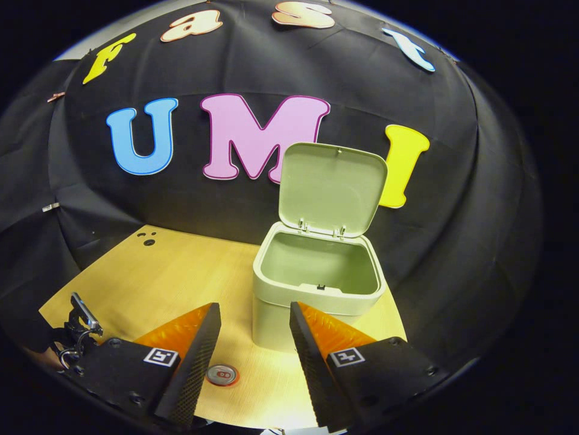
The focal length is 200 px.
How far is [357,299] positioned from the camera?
0.222 metres

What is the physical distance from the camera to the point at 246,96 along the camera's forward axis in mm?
415

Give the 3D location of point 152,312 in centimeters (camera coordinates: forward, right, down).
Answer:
(35.9, -34.6, 28.4)

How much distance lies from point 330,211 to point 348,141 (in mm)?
261

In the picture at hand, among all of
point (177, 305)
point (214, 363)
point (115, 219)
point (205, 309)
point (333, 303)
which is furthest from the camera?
point (115, 219)

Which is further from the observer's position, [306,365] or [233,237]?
[233,237]

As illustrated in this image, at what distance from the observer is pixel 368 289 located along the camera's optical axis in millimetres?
284

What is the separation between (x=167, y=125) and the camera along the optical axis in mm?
438

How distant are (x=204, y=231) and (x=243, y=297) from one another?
1.241 feet

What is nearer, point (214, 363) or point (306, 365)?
point (306, 365)

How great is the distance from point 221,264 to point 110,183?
2.044 feet

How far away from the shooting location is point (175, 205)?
2.101 ft

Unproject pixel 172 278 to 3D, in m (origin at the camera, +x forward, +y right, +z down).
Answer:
(0.500, -0.359, 0.219)

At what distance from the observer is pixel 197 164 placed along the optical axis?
0.524 meters

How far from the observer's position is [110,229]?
2.139 ft

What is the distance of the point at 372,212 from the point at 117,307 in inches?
27.16

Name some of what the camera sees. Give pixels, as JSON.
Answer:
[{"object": "bin", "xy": [318, 284]}]

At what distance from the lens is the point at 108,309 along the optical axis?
296 mm
